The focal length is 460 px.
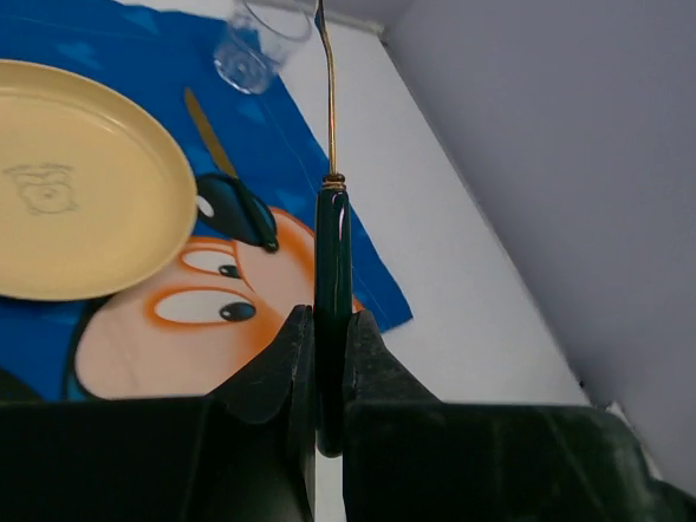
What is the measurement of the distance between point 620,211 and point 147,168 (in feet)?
1.98

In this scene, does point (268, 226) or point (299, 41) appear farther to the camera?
point (299, 41)

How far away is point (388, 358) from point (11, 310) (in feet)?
0.94

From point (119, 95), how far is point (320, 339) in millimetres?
351

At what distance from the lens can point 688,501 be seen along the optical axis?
0.39m

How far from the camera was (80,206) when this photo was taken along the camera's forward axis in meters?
0.34

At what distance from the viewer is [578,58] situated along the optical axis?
0.64 meters

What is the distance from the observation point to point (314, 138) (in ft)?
1.81

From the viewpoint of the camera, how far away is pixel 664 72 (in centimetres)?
57.5

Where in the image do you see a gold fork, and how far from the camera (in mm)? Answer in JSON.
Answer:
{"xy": [332, 243], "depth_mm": 137}

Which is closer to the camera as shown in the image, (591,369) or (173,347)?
(173,347)

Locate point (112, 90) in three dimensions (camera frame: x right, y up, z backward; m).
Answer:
(-0.192, 0.140, -0.379)

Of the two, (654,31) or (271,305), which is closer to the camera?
(271,305)

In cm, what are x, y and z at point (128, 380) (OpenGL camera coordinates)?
(-14.5, -7.9, -30.3)

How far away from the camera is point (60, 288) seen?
0.30m

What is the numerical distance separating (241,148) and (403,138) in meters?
0.29

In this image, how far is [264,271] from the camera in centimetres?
41.7

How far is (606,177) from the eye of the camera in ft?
2.10
